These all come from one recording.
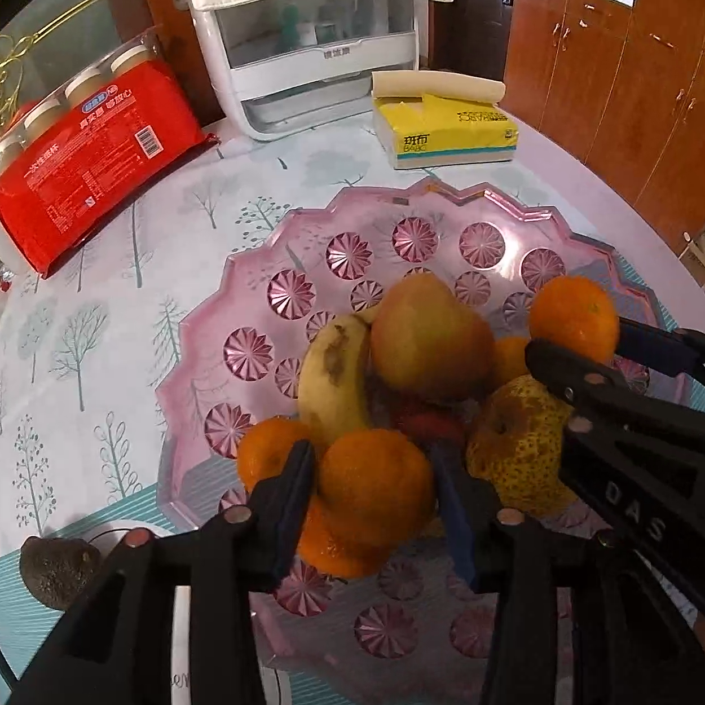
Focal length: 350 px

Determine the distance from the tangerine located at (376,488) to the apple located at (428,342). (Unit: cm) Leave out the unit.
7.7
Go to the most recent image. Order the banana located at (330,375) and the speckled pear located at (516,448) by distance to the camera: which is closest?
speckled pear
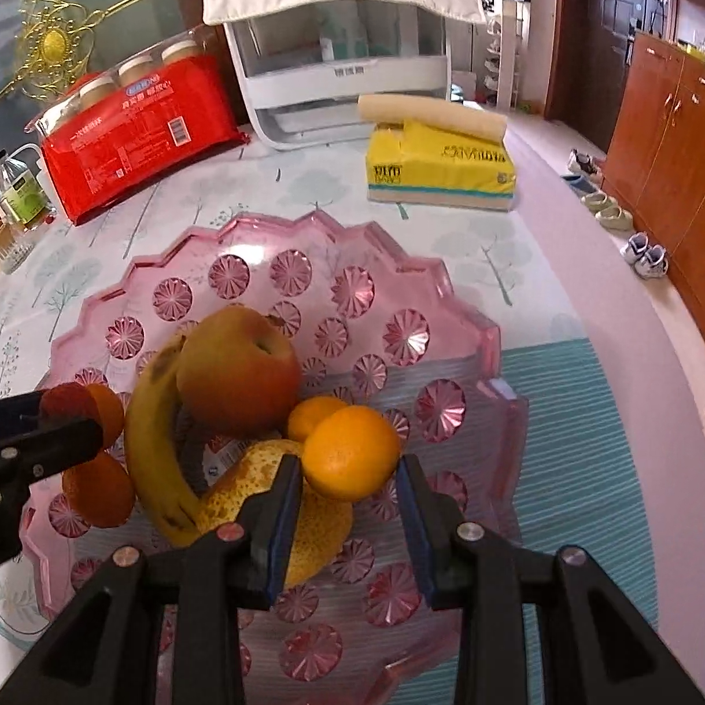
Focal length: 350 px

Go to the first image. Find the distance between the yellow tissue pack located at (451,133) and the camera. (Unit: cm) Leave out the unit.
27.5
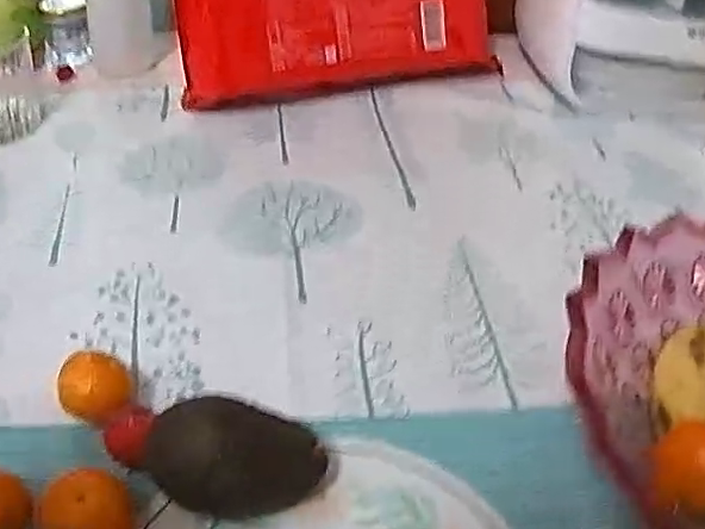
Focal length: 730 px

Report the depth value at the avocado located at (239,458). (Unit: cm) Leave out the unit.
31.3
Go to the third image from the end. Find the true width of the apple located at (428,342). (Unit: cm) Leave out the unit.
6.3
